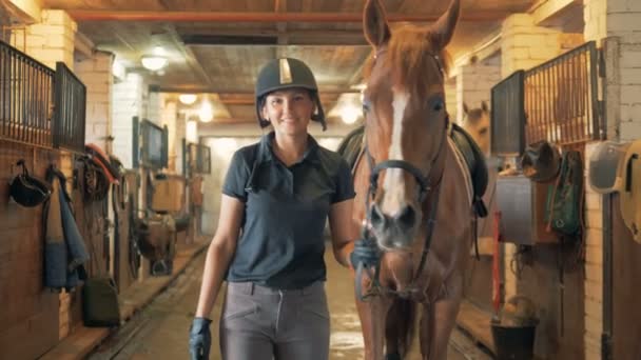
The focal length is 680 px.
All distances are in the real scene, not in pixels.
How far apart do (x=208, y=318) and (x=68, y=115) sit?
393 cm

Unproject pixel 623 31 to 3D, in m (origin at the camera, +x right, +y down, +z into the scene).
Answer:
(1.89, -0.93, 4.25)

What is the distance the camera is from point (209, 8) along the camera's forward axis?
599cm

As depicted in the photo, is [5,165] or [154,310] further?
[154,310]

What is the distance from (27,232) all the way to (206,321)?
304 cm

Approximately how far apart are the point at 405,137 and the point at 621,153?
201 cm

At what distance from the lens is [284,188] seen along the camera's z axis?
2074mm

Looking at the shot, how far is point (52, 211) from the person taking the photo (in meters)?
4.86

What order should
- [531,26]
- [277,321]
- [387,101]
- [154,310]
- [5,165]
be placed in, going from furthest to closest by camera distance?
1. [154,310]
2. [531,26]
3. [5,165]
4. [387,101]
5. [277,321]

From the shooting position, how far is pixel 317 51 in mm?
8094

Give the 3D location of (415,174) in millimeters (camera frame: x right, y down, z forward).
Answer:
(327, -20, 2342)

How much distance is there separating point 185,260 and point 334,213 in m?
9.47

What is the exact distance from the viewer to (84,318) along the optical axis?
19.8 feet

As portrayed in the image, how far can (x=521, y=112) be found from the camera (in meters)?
5.46

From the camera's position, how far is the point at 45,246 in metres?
4.84

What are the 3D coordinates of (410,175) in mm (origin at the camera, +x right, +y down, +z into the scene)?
(307, -16, 2330)

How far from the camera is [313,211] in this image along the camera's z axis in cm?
208

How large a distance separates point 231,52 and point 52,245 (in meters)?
3.99

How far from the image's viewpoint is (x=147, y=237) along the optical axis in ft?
28.2

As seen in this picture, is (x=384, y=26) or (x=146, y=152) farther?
(x=146, y=152)

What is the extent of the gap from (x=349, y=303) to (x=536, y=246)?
294cm

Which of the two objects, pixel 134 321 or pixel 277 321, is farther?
pixel 134 321

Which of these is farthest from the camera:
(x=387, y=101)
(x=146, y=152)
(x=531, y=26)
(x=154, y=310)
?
(x=146, y=152)
